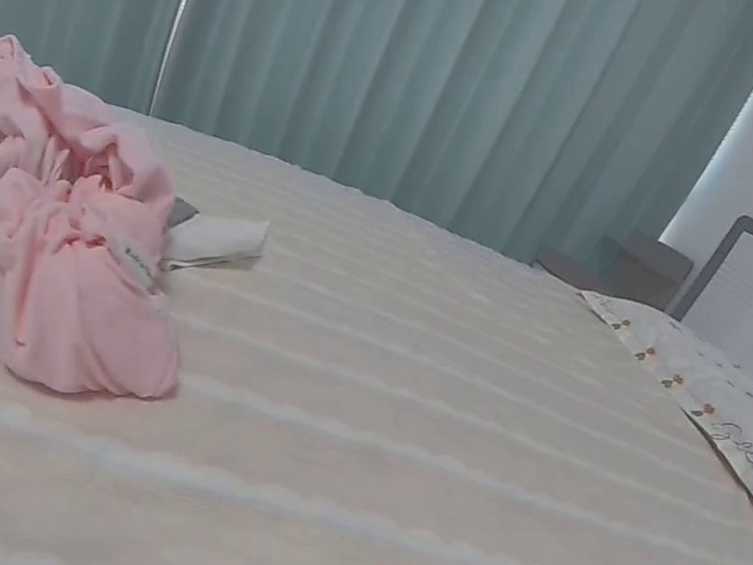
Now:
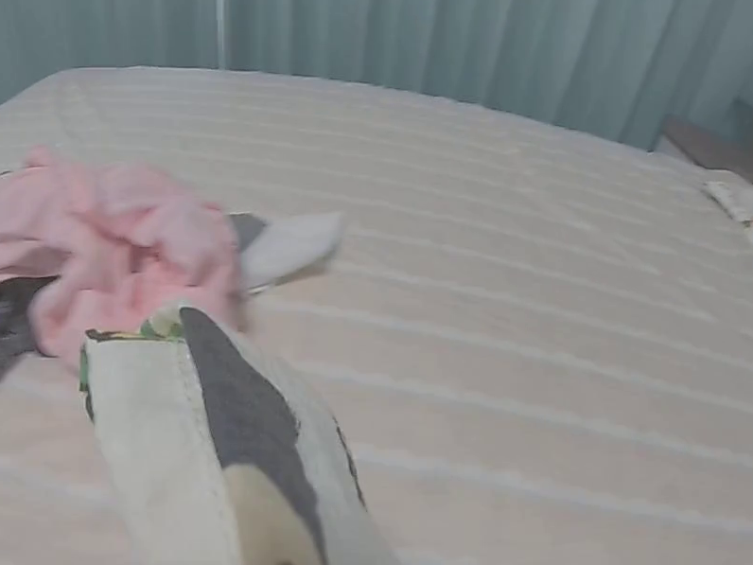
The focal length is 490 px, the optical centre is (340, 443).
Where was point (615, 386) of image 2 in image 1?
[529, 412]
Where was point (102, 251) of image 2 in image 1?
[43, 142]
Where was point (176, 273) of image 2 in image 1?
[119, 181]
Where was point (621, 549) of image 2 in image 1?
[567, 543]
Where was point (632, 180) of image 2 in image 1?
[517, 279]
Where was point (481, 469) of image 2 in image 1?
[420, 452]
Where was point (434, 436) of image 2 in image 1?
[368, 415]
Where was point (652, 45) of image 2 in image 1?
[539, 179]
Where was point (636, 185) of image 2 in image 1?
[521, 283]
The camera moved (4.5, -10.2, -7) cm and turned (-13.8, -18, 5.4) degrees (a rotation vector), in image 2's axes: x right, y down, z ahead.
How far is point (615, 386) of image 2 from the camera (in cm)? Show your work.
Same point in image 1: (529, 412)
Lens distortion: too large to triangulate
Depth by eye ≈ 43.6 cm
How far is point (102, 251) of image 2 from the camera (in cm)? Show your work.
Same point in image 1: (43, 142)
Lens distortion: too large to triangulate
Depth by eye ≈ 32.5 cm
